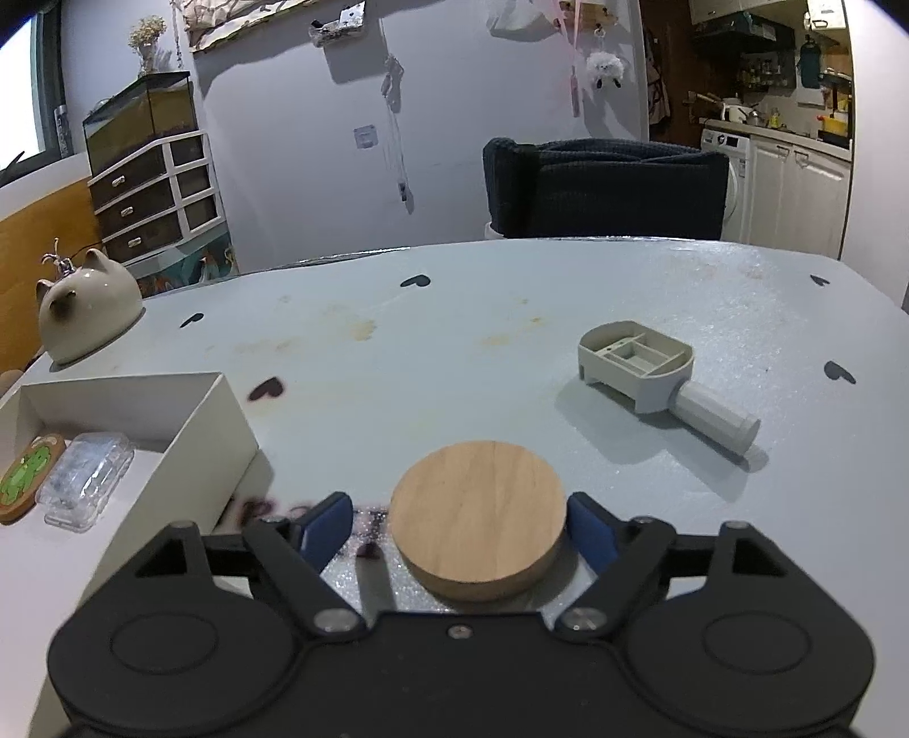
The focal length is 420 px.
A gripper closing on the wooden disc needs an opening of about 6 centimeters.
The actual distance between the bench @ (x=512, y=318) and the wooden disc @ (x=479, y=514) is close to 20 centimeters.
